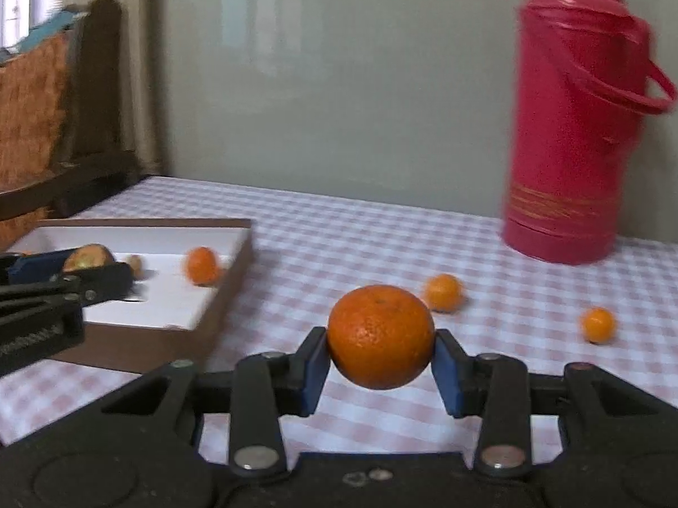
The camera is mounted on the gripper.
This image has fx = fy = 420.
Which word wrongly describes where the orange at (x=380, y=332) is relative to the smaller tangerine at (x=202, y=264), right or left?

Left.

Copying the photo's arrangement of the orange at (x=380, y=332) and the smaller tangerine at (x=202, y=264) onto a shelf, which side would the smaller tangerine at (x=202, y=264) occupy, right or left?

Left.

